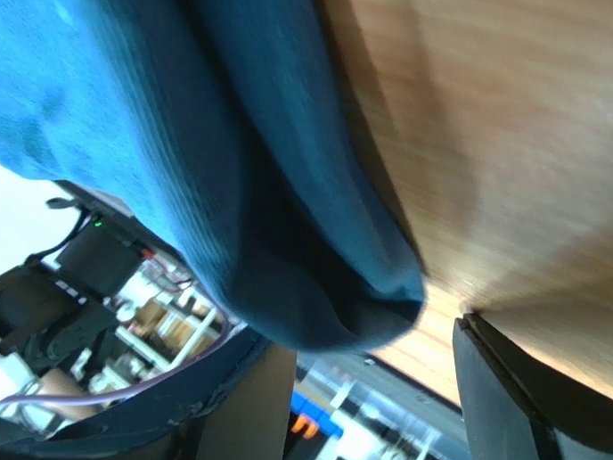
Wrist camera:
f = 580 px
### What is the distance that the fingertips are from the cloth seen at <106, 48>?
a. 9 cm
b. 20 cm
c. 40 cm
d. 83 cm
a

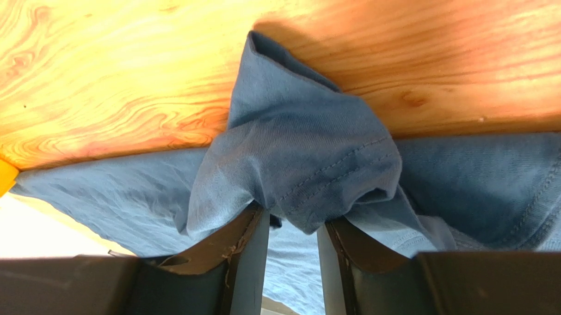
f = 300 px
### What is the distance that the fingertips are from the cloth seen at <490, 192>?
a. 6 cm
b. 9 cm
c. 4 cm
b

